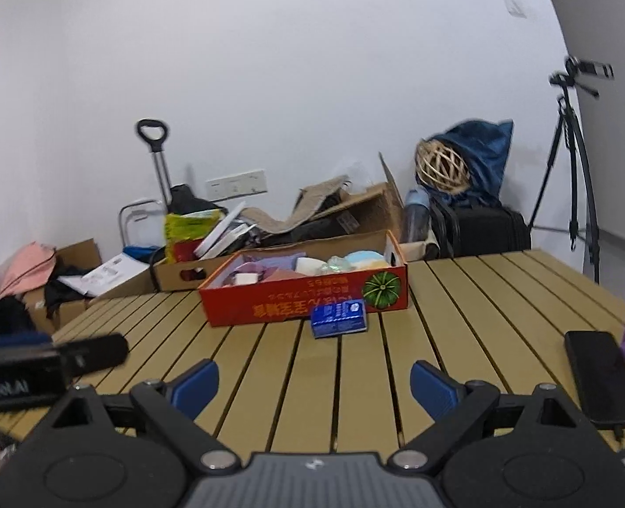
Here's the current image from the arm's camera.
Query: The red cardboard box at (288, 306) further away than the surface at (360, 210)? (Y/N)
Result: N
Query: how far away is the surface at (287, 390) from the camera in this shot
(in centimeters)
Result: About 34.0 centimeters.
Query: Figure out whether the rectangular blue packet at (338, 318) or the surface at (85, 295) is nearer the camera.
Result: The rectangular blue packet at (338, 318) sits closer.
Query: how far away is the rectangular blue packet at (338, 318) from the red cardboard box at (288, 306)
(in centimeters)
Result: That's roughly 9.4 centimeters.
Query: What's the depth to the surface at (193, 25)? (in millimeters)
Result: Estimated at 1104 millimeters.
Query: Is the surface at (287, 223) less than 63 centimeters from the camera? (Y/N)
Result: N
